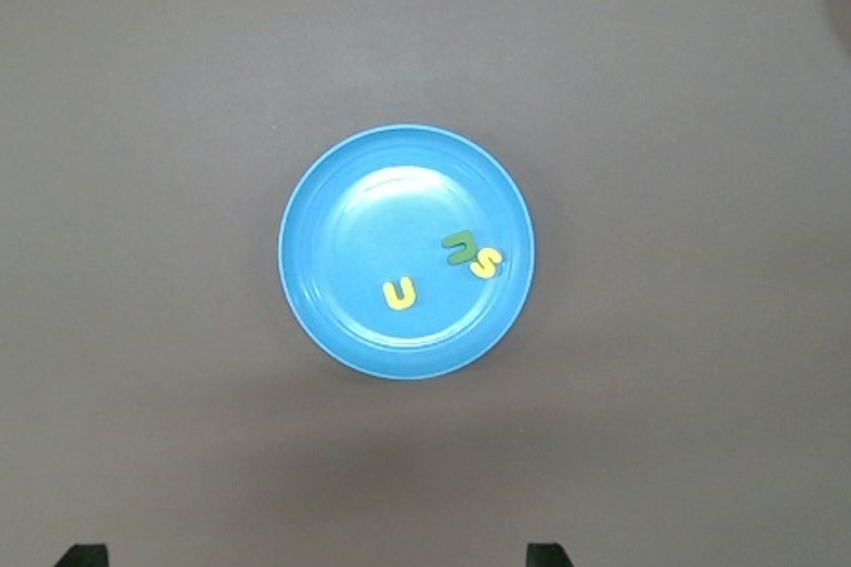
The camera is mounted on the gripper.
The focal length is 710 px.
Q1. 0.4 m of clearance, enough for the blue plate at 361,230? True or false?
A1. True.

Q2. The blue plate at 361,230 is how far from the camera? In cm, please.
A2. Estimated at 56.4 cm.

